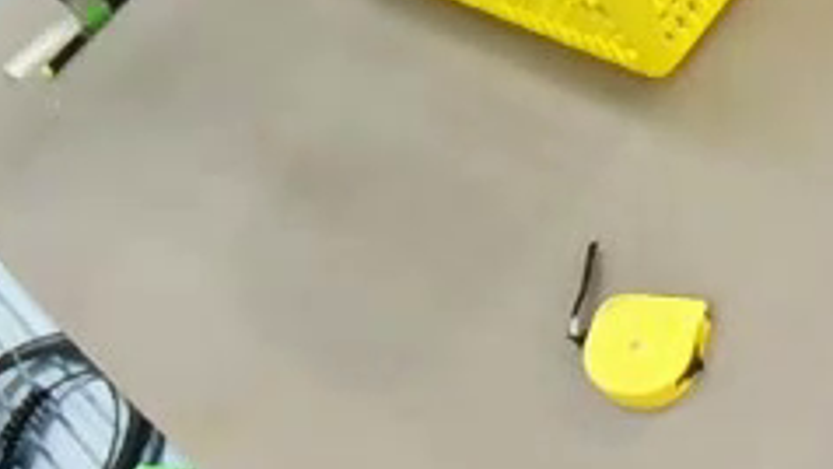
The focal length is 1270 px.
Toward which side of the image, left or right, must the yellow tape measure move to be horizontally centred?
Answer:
Left
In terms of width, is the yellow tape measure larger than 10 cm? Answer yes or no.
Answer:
No
